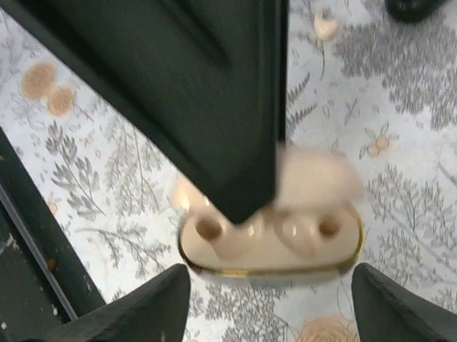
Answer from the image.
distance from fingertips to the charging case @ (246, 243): 2 inches
